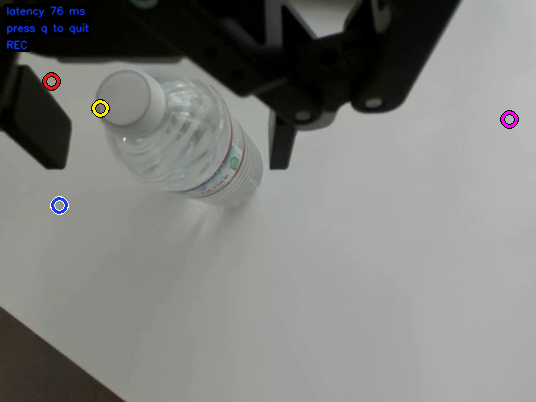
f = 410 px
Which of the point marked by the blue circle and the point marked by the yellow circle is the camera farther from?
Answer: point marked by the blue circle
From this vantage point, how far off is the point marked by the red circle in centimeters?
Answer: 38.3
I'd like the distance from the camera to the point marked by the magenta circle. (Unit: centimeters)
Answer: 33.4
